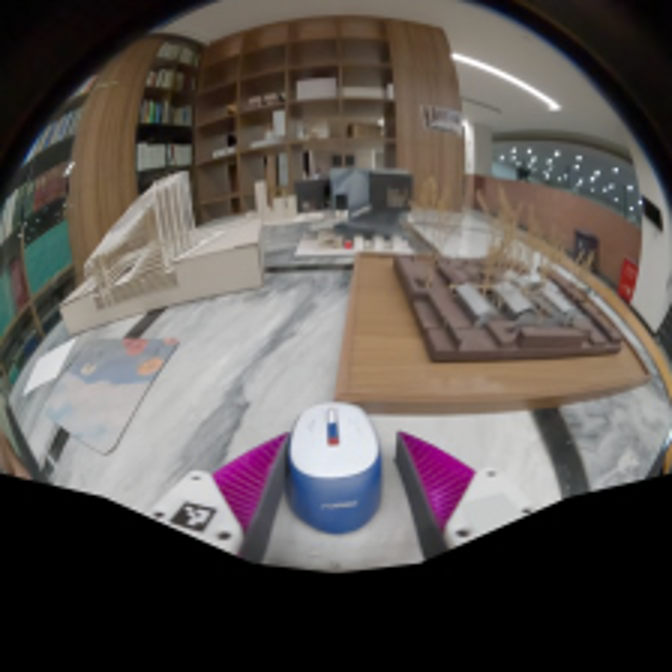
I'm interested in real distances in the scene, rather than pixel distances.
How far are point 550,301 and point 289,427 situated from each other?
420 millimetres

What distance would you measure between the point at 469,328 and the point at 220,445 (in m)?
0.294

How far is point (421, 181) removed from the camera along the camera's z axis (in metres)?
2.214

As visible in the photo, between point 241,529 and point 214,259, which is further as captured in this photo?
point 214,259

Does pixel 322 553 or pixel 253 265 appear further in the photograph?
pixel 253 265

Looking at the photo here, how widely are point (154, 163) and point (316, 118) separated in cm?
208.4

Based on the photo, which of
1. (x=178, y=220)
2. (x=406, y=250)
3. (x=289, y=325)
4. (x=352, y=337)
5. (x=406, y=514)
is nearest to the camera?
(x=406, y=514)

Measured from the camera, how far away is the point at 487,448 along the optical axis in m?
0.185

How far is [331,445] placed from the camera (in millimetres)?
136

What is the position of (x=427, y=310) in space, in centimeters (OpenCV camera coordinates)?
(11.9, -3.3, 32.9)

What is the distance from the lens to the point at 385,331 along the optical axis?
0.325 m

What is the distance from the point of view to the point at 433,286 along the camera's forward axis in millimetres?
372

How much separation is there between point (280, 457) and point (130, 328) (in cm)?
44.4

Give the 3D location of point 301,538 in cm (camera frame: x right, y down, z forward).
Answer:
(-2.4, 13.7, 13.6)

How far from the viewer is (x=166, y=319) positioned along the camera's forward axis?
0.395m

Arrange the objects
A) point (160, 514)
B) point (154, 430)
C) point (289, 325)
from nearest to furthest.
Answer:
1. point (160, 514)
2. point (154, 430)
3. point (289, 325)

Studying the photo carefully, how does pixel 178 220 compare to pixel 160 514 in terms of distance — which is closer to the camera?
pixel 160 514

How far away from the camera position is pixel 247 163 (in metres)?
2.363

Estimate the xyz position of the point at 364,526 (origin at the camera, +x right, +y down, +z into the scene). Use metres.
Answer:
(0.019, 0.131, 0.143)

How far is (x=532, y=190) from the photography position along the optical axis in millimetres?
3657

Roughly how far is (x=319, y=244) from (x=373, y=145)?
9.066 feet

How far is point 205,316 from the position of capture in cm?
39.5

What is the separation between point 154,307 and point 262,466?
46.5 cm
